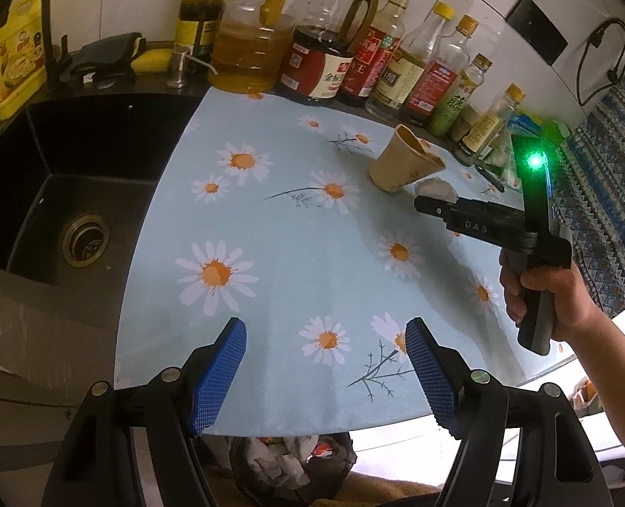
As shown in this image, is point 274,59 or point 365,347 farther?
point 274,59

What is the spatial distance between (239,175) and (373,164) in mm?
163

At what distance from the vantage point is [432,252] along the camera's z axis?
0.296 metres

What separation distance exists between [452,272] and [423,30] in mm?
369

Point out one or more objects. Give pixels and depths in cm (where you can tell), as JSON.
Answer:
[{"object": "cup", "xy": [399, 169], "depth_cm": 28.1}, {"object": "dark trash bag", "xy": [292, 464], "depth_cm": 43.3}, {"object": "black sink", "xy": [43, 207]}, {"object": "wad", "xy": [434, 188], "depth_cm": 26.7}]

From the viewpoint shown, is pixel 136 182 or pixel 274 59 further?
pixel 136 182

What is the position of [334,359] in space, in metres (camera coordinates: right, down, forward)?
(0.017, 0.084, 0.202)

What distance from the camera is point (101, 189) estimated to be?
1.302 feet

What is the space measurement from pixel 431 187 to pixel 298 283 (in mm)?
177

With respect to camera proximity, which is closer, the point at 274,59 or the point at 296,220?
the point at 296,220

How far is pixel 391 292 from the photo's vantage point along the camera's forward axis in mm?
250

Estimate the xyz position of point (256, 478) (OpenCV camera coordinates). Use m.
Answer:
(-0.122, 0.459, 0.399)

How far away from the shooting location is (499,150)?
0.479m

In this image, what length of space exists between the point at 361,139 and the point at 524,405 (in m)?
0.382

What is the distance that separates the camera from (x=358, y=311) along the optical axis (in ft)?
0.754

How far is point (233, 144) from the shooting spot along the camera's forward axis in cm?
28.5

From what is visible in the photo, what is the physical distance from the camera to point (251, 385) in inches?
6.84

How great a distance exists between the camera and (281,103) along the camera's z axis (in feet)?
1.183
